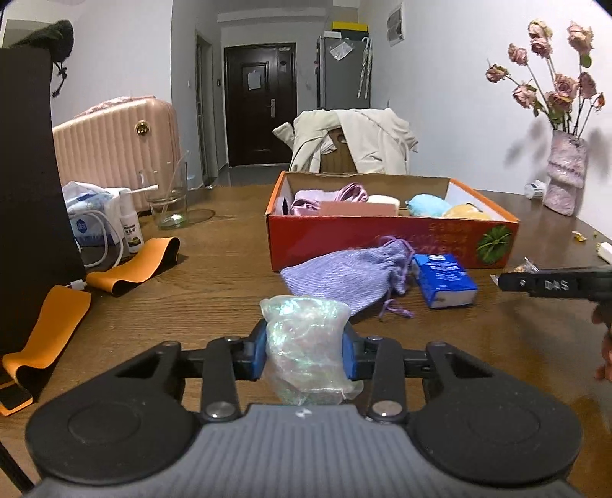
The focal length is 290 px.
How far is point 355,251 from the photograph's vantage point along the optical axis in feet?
0.957

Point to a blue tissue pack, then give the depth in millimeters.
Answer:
(444, 280), 269 millimeters

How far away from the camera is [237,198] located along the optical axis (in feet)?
1.952

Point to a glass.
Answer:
[168, 199]

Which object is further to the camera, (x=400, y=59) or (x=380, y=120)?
(x=400, y=59)

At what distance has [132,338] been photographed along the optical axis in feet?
0.757

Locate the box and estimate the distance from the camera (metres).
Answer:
(383,238), 0.305 metres

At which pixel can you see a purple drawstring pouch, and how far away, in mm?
(352, 274), 264 mm

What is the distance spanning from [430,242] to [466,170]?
121.9 centimetres

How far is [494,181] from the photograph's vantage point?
1019 millimetres

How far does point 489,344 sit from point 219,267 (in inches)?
12.32

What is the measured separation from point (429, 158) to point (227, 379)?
6.169ft

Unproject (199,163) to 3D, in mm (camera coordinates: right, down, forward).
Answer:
(-1293, -1132, 3220)

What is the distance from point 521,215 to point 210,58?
425.4 cm

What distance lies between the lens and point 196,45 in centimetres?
257.6

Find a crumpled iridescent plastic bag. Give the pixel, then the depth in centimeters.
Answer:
[306, 345], 12.5 centimeters

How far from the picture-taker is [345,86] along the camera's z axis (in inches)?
104.01

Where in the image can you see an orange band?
[130, 270]

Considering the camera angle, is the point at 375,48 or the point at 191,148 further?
the point at 191,148

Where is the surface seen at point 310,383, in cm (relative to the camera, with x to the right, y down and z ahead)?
(0.3, 5.8, 12.2)

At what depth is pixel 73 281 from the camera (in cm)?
27.8

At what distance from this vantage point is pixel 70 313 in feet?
0.782

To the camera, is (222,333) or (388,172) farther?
(388,172)
